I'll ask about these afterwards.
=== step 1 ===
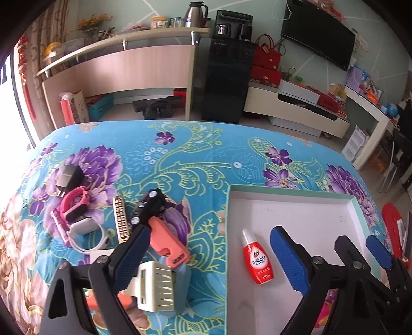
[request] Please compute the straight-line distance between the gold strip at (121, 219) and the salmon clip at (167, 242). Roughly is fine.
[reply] It comes to 7 centimeters.
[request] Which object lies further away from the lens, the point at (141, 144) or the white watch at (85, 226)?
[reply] I'd go with the point at (141, 144).
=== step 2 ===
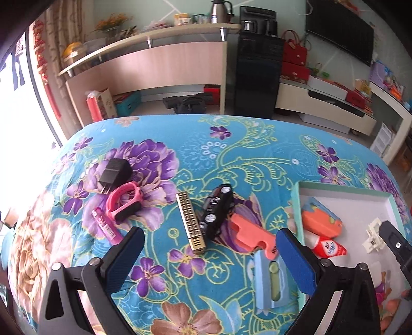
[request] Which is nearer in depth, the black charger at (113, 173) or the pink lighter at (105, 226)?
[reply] The pink lighter is nearer the lens.
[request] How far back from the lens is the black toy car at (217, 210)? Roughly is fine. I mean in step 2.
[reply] 18 centimeters or so.
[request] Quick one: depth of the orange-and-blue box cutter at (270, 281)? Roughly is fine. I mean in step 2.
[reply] That's 13 centimeters.
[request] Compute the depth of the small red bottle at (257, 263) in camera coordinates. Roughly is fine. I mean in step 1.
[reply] Depth: 16 centimeters.
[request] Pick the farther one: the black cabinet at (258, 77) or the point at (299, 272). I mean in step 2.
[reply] The black cabinet at (258, 77) is the farther one.
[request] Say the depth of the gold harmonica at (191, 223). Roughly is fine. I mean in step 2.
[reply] Roughly 18 centimeters from the viewpoint.
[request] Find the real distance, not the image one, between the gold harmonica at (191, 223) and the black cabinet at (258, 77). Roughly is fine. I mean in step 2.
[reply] Close to 117 centimeters.
